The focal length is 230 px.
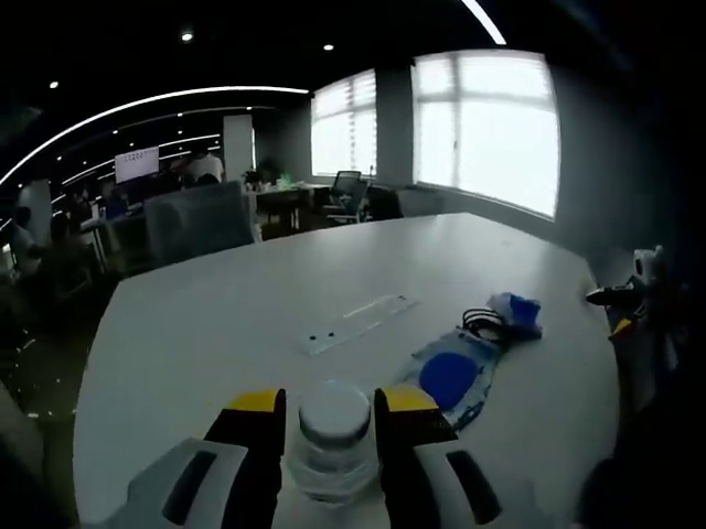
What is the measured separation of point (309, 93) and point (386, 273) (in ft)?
16.591

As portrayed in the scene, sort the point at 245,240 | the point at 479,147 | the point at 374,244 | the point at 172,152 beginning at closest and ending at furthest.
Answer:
the point at 374,244, the point at 245,240, the point at 479,147, the point at 172,152

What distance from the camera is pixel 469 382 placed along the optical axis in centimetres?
27.5

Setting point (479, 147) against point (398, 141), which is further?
point (398, 141)

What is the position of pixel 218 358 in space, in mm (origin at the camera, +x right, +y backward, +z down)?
(-209, -340, 135)

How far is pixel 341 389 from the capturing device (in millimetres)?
95

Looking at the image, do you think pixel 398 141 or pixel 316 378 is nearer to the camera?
pixel 316 378

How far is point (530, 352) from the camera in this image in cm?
31.4

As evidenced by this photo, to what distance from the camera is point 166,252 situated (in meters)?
0.758

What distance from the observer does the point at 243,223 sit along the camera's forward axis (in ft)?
3.101

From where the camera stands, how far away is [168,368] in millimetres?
304

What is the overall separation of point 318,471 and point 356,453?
0.079 feet

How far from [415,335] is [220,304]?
1.385ft

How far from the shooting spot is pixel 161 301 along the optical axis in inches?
19.38

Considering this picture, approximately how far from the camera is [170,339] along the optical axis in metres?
0.369

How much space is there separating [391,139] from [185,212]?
2862mm

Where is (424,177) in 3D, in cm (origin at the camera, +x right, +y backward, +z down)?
(101.2, -259.6, -126.0)

